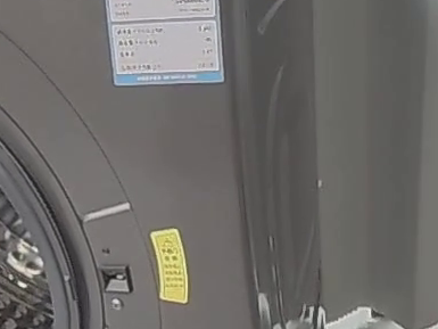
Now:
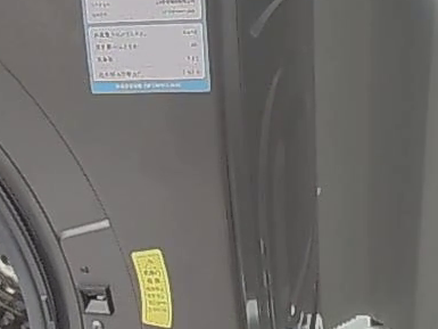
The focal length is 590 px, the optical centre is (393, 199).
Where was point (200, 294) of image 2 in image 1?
[215, 272]
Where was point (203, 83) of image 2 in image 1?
[217, 75]
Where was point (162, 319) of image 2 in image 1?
[179, 295]
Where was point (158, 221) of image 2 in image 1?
[176, 203]
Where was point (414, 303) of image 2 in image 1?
[413, 293]
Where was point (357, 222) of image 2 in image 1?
[357, 215]
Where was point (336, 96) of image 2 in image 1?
[335, 93]
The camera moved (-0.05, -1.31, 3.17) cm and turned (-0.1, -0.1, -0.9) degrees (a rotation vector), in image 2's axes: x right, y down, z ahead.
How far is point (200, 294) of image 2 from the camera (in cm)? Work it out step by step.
Same point in image 1: (215, 272)
Lens distortion: too large to triangulate
Depth ~ 34.6 cm
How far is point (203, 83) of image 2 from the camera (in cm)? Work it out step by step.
Same point in image 1: (217, 75)
Lens distortion: too large to triangulate
Depth ~ 29.5 cm
